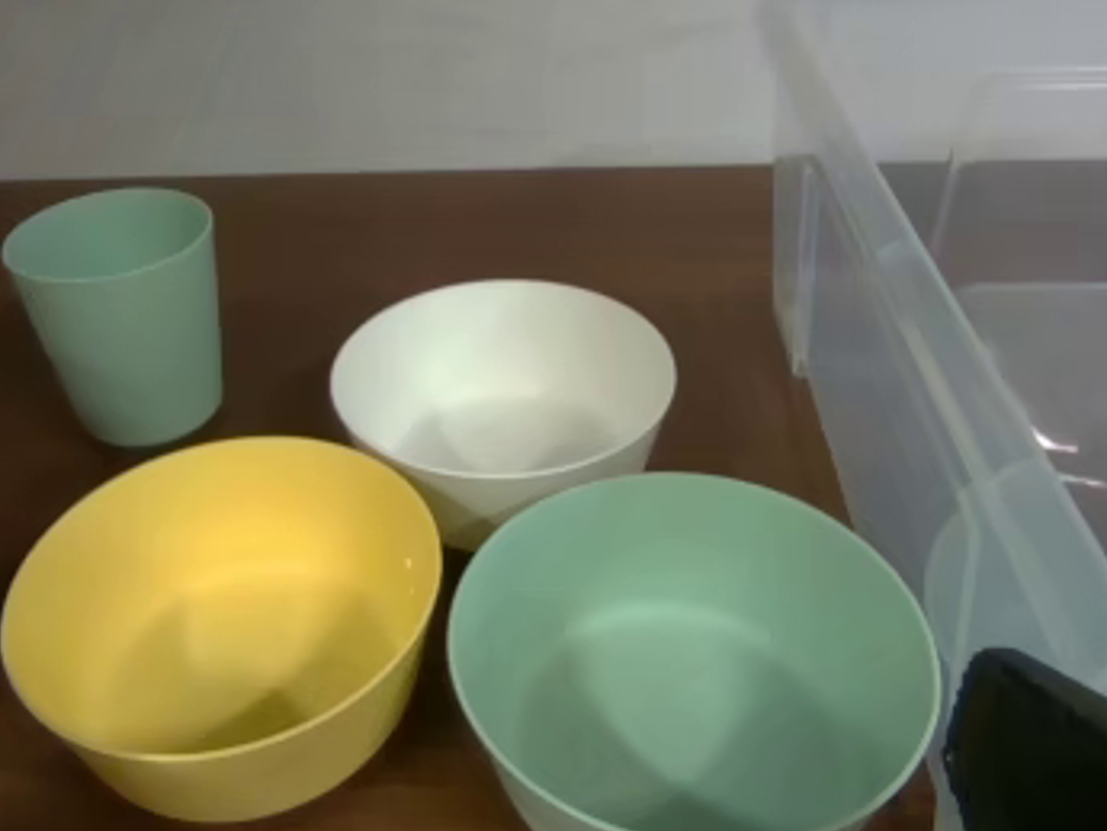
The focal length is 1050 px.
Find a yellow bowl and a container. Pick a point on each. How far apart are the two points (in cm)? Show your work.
Yellow bowl: pixel (229, 582), depth ≈ 31.5 cm
Container: pixel (694, 665), depth ≈ 30.5 cm
Gap across the image ≈ 14.0 cm
Depth gap = 31.5 - 30.5 = 1.0 cm
Distance = √(gap across the image² + depth gap²) = √(14.0² + 1.0²) = 14.0 cm
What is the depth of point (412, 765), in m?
0.29
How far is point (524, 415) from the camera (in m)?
0.41
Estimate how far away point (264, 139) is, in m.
0.63
